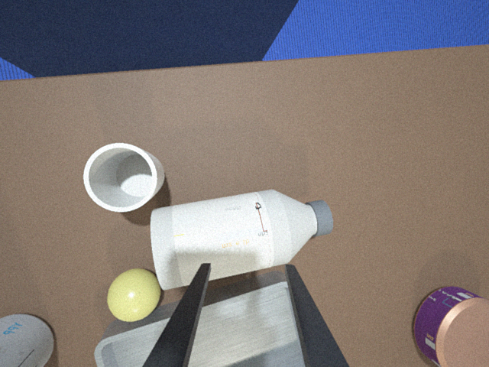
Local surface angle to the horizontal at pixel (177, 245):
15°
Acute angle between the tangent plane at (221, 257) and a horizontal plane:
12°
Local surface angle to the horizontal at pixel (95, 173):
89°
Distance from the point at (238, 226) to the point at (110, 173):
4 inches
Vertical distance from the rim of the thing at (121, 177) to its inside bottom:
2 inches
